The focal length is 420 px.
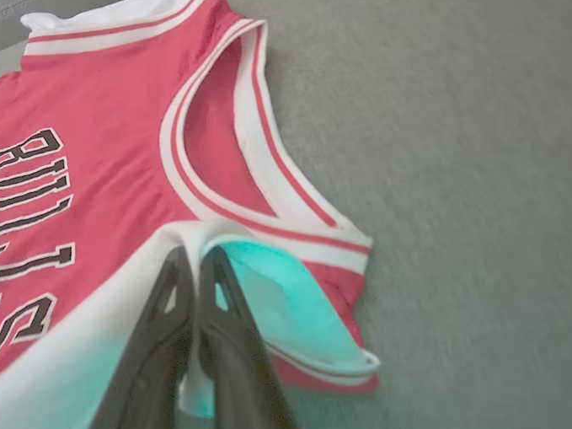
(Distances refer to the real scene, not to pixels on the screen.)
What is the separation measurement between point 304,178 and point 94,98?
15.4cm

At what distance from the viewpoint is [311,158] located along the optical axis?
8.66 inches

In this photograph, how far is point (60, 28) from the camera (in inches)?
11.19

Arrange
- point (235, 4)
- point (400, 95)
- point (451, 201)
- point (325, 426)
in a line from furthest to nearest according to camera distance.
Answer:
point (235, 4)
point (400, 95)
point (451, 201)
point (325, 426)

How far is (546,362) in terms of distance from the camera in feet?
0.560

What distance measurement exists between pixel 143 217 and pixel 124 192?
0.072 ft

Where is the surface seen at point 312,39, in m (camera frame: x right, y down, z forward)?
(0.015, -0.108, 0.269)

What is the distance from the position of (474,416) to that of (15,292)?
209mm

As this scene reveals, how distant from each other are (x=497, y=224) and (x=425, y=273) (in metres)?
0.038

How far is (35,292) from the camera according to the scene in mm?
188

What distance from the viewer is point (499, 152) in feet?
0.704

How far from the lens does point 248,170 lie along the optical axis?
217 millimetres

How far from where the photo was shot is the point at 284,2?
295 millimetres

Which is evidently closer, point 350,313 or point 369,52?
point 350,313

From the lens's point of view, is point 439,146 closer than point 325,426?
No

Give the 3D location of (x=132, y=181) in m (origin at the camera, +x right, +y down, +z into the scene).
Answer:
(-0.081, -0.018, 0.212)

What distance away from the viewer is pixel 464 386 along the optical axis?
16.8cm

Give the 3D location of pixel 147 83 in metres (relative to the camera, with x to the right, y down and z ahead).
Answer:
(-0.088, -0.085, 0.257)

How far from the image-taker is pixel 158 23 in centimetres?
28.3

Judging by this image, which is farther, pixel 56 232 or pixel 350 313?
pixel 56 232

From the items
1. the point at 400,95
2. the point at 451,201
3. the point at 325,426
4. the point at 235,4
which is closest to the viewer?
the point at 325,426

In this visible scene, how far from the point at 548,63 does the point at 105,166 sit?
0.237 m

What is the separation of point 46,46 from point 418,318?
0.300 m
